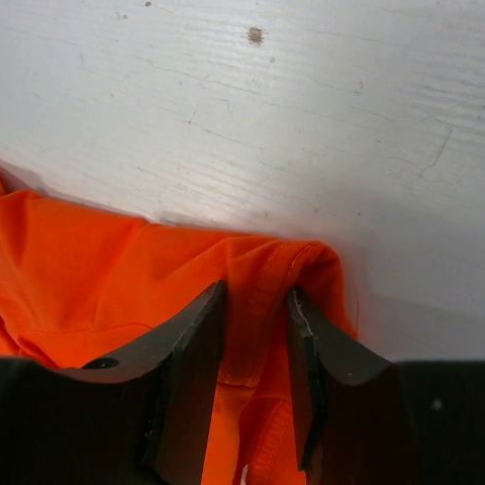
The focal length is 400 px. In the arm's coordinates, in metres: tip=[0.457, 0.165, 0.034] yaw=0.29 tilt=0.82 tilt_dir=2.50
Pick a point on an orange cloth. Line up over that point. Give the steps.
Orange cloth: at (57, 282)
Going straight down, the gripper lands at: (255, 292)
Offset right in the picture ≈ -0.133 m
Offset up in the picture ≈ -0.021 m, after correcting for the viewing angle (in raw pixels, the point is above the landing spot)
Picture right, in the arm's axes = (cos(yaw), sin(yaw)) = (cos(0.29), sin(0.29)) = (0.958, 0.286)
Picture up, in the arm's axes = (-sin(yaw), cos(yaw)) = (-0.286, 0.958)
Move = offset right · picture right + offset up · picture up = -0.133 · (0.958, 0.286) + (-0.021) · (-0.286, 0.958) = (-0.121, -0.058) m
Target = tip + move = (0.457, 0.165) + (-0.121, -0.058) = (0.336, 0.107) m
Length of the move = √((-0.121)² + (-0.058)²) = 0.134 m
Lined up to begin with (within 0.02 m)? 0.134 ≥ 0.02, so no
